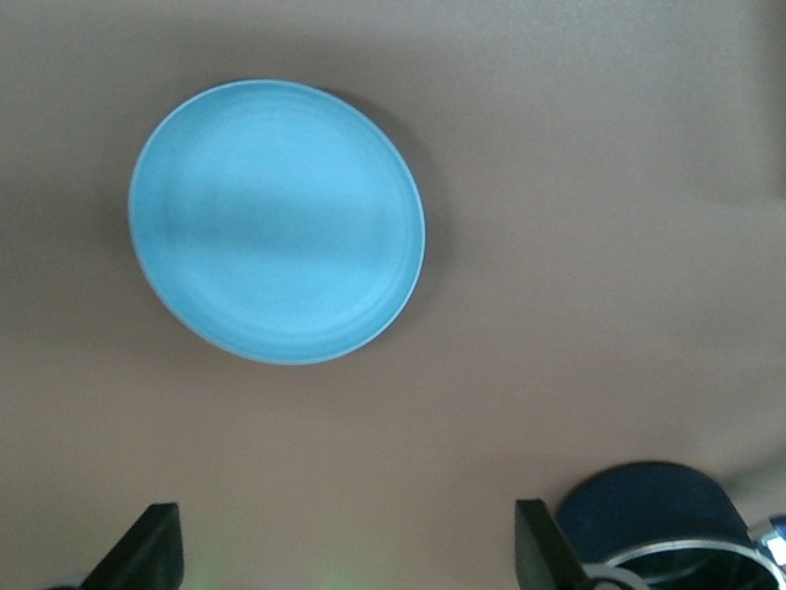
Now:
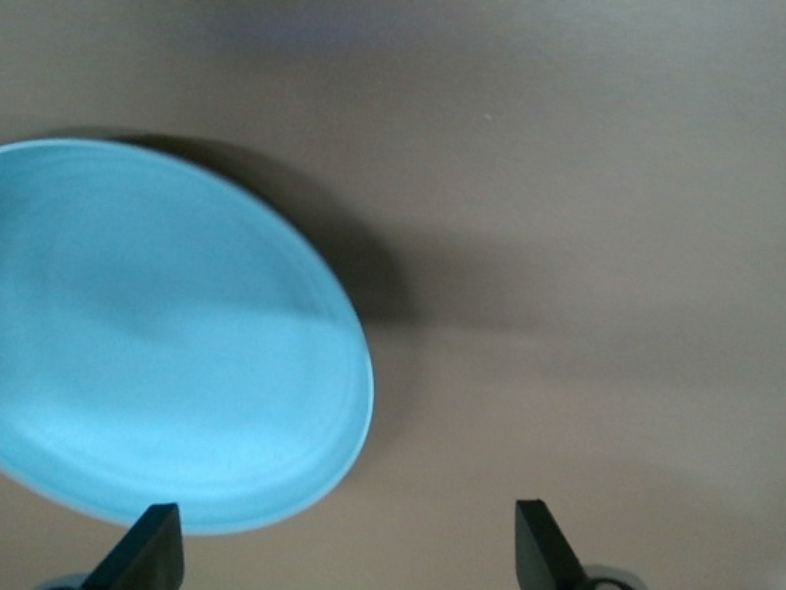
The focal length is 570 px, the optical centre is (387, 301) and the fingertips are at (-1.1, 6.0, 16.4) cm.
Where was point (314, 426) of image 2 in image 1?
[382, 270]
